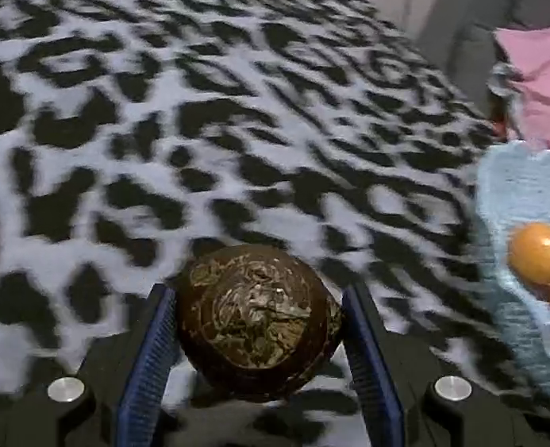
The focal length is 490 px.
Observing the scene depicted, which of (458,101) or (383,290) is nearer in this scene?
(383,290)

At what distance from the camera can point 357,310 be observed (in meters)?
0.110

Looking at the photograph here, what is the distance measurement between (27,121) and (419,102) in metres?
0.309

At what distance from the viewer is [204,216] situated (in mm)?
234

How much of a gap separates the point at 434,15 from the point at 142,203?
4.666ft

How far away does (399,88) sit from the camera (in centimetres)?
40.2

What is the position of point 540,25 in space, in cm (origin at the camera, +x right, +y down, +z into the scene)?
(81.7, -57.7, 123.4)

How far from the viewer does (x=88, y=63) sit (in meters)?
0.271

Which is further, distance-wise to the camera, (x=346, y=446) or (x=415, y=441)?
(x=346, y=446)

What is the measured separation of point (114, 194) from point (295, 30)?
26.0cm

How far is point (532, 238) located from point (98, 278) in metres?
0.252

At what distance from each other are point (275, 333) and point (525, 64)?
4.453ft

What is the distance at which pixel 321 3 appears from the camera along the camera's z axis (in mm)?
480

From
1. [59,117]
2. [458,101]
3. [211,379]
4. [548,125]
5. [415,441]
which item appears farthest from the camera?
[548,125]

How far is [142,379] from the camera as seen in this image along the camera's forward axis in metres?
0.089

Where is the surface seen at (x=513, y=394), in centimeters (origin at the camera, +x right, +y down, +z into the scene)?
(12.4, 9.2, 22.5)

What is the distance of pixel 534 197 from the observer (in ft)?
1.039

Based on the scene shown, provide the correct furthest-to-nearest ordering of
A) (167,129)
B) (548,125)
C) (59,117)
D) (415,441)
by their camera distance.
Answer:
(548,125)
(167,129)
(59,117)
(415,441)

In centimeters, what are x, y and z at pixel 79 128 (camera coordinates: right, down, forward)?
(-10.4, -4.9, 24.1)

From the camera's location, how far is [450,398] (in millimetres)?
78

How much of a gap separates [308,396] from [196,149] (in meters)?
0.144

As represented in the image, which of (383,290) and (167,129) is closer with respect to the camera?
(383,290)

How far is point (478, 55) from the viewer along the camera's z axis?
1.254m
